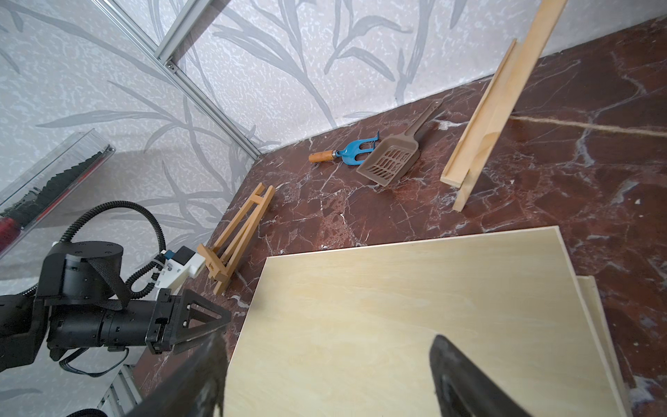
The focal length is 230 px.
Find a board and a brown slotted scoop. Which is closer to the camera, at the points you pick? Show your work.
Board: pixel (348, 313), depth: about 33.0 cm
Brown slotted scoop: pixel (394, 154), depth: about 45.4 cm
Comparison: 33.0 < 45.4
Closer to the camera: board
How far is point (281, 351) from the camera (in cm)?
35.9
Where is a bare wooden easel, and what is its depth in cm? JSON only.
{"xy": [221, 265], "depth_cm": 55.6}
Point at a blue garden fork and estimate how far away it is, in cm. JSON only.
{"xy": [353, 149], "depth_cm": 53.9}
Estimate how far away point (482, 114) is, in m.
0.275
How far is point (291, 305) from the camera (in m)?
0.392
